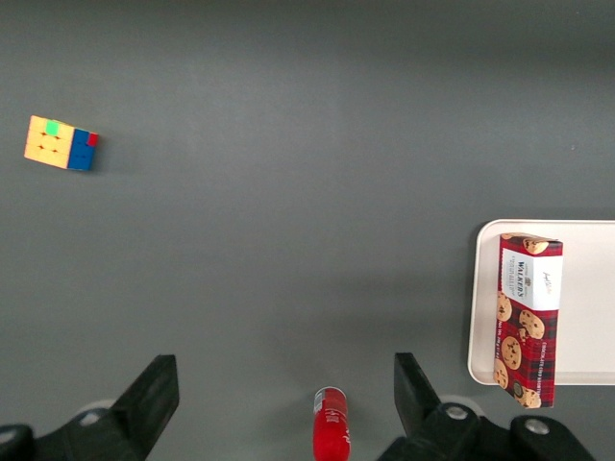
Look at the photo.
please estimate depth for the point at column 562, row 99
No need to be exact. -> 21 inches
depth from camera for the point at column 98, row 259
No need to be exact. -> 22 inches
In this photo, does the point at column 5, row 234 lie less than 40 inches from the point the shot was taken from? -> yes
